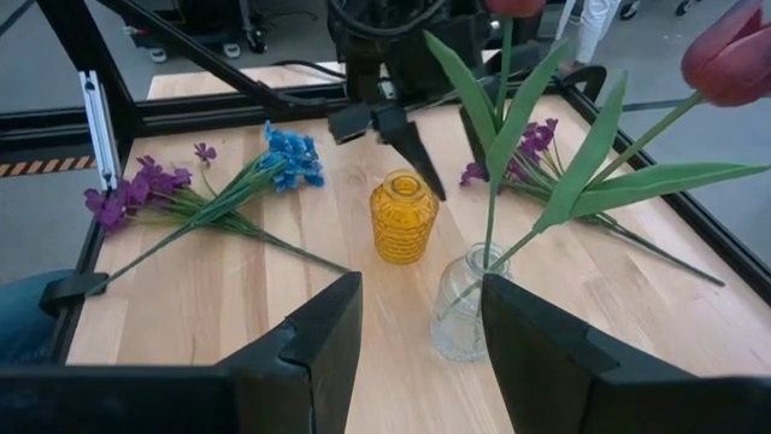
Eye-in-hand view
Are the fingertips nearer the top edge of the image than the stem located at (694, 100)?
No.
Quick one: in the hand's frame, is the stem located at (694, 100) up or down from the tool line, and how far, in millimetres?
The TCP, moving up or down in the gripper frame to center on the stem located at (694, 100), needs to go 45 mm up.
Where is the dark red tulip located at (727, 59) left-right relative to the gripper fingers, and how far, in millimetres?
I'd say 119 mm to the right.
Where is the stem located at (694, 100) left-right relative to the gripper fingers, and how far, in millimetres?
I'd say 118 mm to the right.
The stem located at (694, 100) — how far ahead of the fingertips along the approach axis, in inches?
Looks like 2.9 in.
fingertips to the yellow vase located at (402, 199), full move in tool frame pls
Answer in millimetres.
Go 4 mm to the right, 61 mm down and 270 mm forward.
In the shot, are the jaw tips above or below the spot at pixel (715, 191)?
In the shot, the jaw tips are below the spot at pixel (715, 191).
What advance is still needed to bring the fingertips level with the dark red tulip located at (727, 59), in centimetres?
About 6.5 cm, forward only.
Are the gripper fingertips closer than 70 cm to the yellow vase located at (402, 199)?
Yes.
